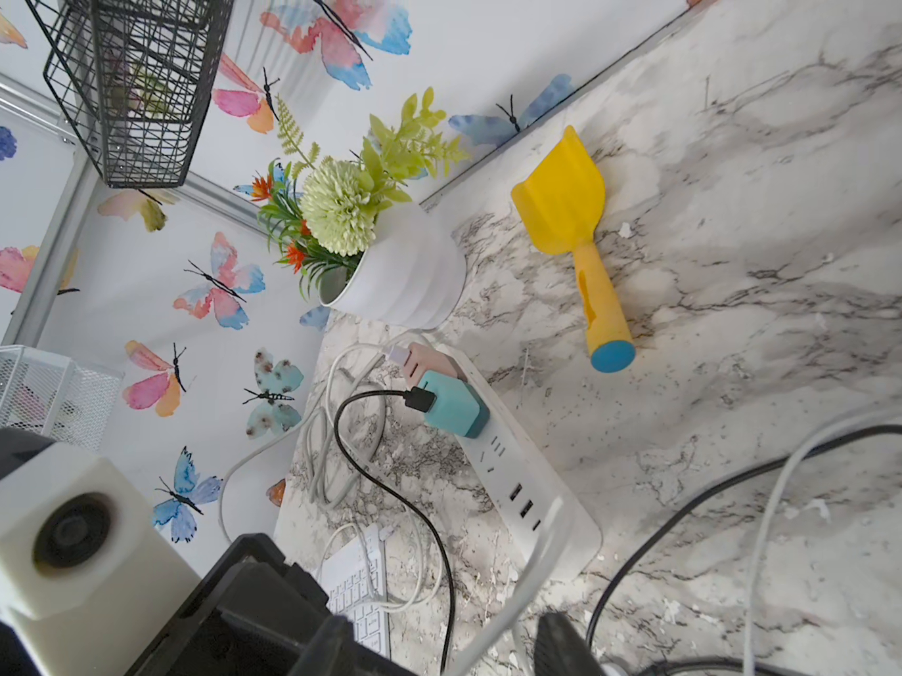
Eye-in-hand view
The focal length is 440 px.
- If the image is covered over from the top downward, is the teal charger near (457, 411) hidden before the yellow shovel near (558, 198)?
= no
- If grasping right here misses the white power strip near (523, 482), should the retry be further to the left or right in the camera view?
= right
